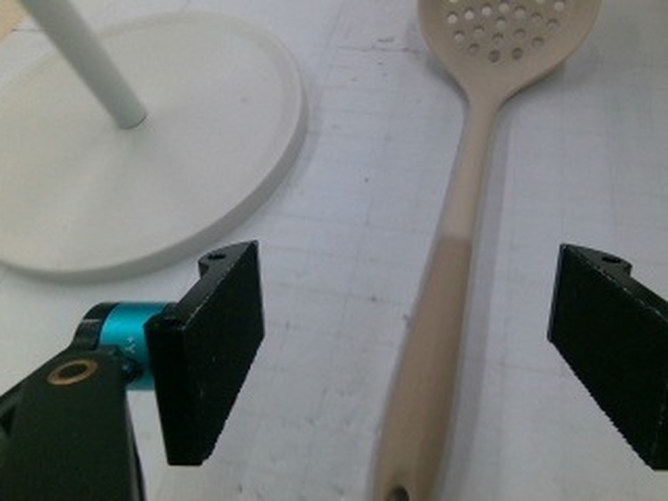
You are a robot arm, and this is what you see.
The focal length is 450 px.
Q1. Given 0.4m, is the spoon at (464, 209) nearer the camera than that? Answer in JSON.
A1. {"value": true}

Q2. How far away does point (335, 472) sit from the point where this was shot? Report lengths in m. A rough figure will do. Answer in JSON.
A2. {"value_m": 0.18}

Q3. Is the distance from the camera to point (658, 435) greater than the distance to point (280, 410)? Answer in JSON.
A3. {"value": false}

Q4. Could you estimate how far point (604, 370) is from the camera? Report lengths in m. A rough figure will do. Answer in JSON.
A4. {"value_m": 0.09}

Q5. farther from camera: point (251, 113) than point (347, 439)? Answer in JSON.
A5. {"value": true}

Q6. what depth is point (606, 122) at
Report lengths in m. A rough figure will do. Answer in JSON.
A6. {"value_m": 0.25}

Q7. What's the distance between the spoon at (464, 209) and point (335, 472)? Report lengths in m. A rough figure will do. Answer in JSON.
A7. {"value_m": 0.13}

